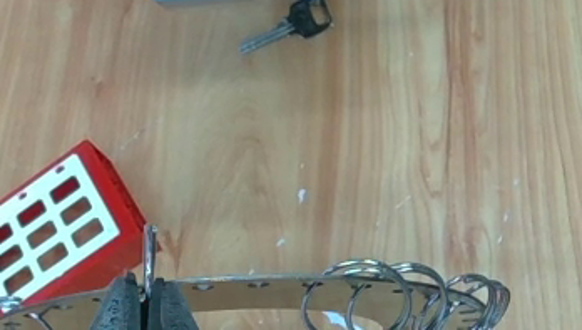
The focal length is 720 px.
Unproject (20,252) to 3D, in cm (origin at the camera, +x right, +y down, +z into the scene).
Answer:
(-13.8, 4.4, 35.1)

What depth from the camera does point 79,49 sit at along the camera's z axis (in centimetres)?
43.4

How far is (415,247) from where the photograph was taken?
35.1cm

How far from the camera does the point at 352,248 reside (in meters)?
0.356

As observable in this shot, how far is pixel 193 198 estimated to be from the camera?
1.252 feet

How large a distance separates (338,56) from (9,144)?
199 mm

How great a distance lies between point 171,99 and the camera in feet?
1.336

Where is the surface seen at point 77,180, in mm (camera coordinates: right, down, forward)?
(-110, 7, 361)

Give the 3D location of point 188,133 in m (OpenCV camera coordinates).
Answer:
(-0.058, -0.017, 0.397)

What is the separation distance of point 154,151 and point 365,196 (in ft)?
0.385

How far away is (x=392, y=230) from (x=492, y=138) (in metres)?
0.064

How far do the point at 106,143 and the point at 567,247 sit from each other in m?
0.238

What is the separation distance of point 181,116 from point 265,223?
0.266 ft

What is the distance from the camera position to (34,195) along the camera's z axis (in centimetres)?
36.2

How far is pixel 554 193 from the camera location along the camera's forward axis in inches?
13.78

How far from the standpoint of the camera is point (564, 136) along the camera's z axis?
35.9 centimetres

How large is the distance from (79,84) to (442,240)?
0.736ft

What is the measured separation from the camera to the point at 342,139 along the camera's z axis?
1.242ft
